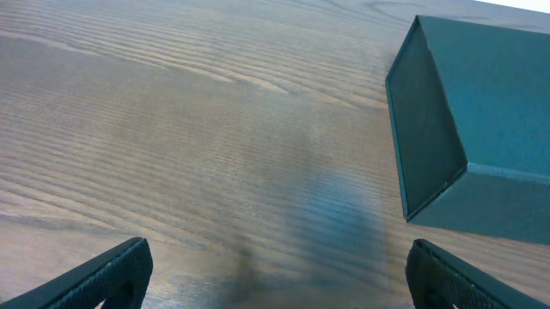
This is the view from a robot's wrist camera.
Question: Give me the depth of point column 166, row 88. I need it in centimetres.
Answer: 29.5 centimetres

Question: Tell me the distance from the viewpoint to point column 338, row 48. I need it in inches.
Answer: 14.4 inches

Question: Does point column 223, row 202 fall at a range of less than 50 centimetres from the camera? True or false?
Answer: true

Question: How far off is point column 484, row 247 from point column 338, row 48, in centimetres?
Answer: 27.3 centimetres

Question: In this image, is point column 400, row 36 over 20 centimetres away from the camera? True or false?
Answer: true

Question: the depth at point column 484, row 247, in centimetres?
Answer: 22.0 centimetres

